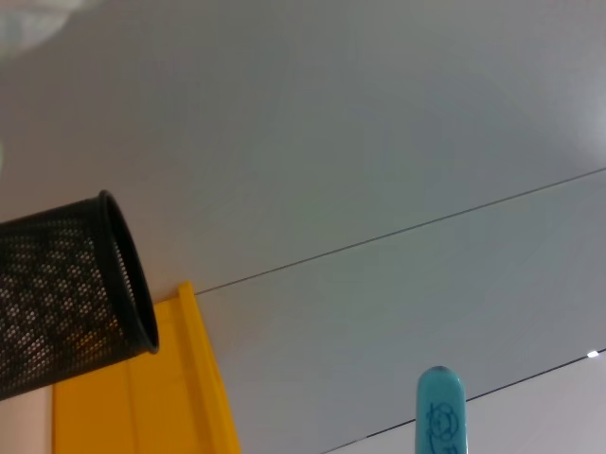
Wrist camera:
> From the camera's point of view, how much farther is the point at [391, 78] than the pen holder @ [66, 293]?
Close to 18.3cm.
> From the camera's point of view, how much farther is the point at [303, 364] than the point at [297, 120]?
Close to 21.3cm.
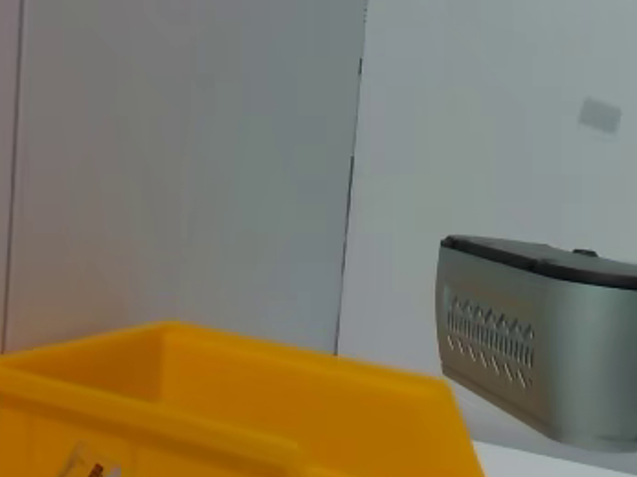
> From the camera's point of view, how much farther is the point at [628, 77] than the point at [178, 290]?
Close to 12.1cm.
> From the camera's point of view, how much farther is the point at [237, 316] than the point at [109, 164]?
Close to 14.9cm.
